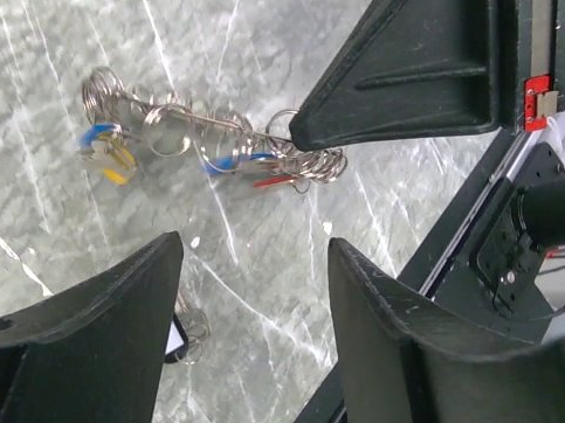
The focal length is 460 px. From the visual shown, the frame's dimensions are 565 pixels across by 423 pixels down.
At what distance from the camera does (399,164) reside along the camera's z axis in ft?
1.337

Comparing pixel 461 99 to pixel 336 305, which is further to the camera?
pixel 461 99

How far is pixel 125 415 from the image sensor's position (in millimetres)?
99

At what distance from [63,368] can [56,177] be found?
22.9 centimetres

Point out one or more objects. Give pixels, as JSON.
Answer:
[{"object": "black key", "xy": [177, 334]}, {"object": "keyring", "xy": [214, 136]}]

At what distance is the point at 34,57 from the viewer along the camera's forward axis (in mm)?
276

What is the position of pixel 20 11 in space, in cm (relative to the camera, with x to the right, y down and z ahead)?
(-16.6, -12.7, 27.7)

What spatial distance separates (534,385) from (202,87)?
31.7 cm

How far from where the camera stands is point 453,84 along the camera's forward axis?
0.173 meters

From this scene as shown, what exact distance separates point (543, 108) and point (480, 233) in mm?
300

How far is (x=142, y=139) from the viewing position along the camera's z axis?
29.9 cm

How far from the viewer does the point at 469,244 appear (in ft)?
1.397

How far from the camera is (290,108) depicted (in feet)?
1.190

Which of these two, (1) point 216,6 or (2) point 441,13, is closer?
(2) point 441,13

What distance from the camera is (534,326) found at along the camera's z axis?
441 mm

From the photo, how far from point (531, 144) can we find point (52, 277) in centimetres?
48.8

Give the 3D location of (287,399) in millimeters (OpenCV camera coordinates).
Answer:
(3, 126, 312)

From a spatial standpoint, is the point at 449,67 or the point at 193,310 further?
the point at 193,310
